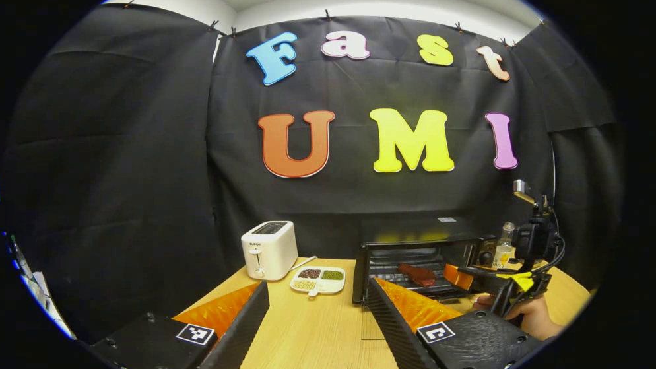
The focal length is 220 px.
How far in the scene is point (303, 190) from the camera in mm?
791

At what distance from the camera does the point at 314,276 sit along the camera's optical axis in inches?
21.81

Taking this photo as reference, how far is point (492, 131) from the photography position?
0.701 m

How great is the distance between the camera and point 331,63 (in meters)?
0.792

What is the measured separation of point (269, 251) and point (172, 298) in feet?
1.689

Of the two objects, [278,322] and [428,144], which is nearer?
[278,322]

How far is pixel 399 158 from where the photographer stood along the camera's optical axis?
2.532 feet

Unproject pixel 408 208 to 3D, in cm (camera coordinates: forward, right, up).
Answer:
(74.7, 30.2, -10.2)

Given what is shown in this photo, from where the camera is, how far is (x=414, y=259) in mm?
590

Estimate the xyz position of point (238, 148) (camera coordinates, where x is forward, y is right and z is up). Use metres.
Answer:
(0.780, -0.356, 0.168)

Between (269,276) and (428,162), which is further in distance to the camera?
(428,162)

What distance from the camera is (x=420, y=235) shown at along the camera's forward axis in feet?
1.412

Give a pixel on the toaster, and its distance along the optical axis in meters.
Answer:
(268, 249), 0.527 meters

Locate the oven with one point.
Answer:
(411, 261)

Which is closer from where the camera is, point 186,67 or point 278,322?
point 278,322

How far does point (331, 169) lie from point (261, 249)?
0.417 meters

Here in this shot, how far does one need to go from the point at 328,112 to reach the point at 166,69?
27.84 inches

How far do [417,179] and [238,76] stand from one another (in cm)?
92.3

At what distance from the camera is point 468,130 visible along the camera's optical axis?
74.1cm
